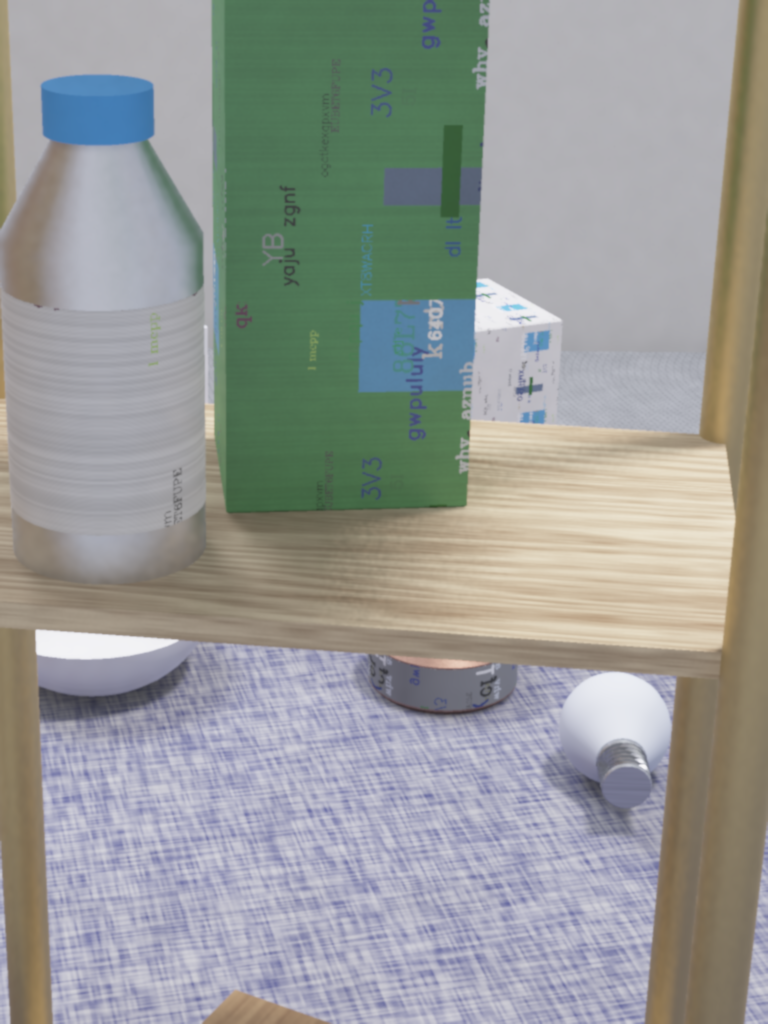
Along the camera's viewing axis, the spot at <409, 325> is 603 mm out.
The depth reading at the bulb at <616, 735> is 1019 mm.
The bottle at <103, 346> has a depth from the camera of 542 mm.
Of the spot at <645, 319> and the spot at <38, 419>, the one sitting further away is the spot at <645, 319>.
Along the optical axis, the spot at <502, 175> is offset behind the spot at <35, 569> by 3746 mm.
